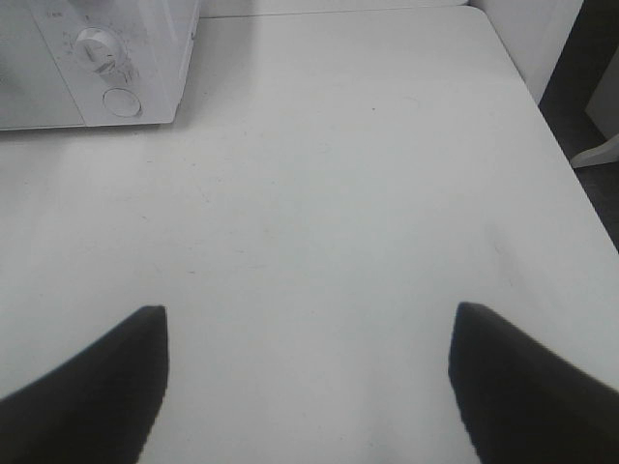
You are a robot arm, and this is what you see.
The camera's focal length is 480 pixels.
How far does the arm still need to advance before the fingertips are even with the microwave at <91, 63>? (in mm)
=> 359 mm
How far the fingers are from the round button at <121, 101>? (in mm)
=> 439 mm
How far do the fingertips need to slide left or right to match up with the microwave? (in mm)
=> left 188 mm
